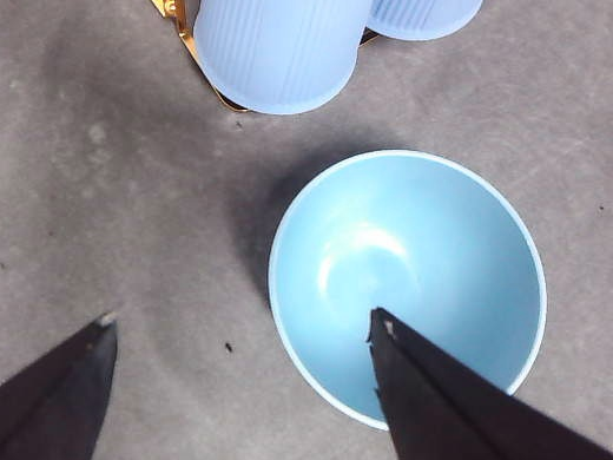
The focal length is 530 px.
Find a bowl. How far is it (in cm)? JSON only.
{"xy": [402, 232], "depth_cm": 28.4}
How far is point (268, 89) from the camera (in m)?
0.245
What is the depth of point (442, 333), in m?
0.268
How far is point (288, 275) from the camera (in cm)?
25.3
